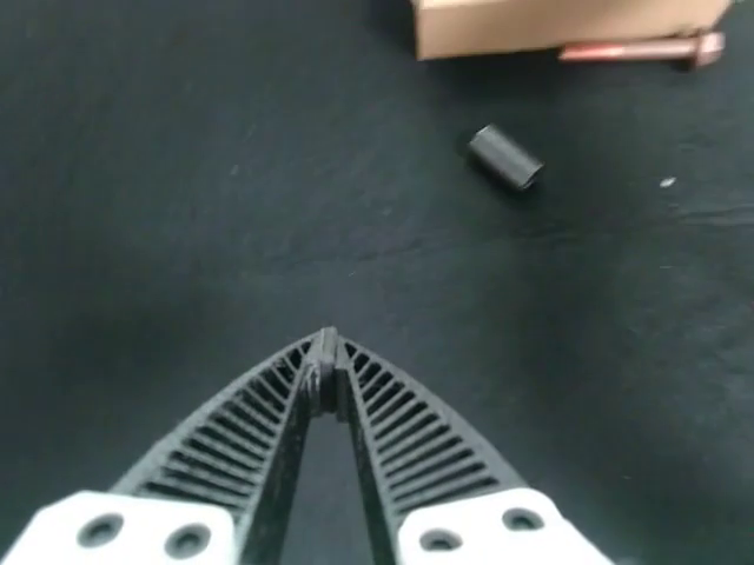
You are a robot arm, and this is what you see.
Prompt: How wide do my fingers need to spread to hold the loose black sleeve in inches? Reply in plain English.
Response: About 0.7 inches across.

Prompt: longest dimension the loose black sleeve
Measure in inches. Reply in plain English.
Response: Best guess, 1.4 inches.

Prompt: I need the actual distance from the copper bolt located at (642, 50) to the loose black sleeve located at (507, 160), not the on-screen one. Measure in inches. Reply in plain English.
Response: Around 3.8 inches.

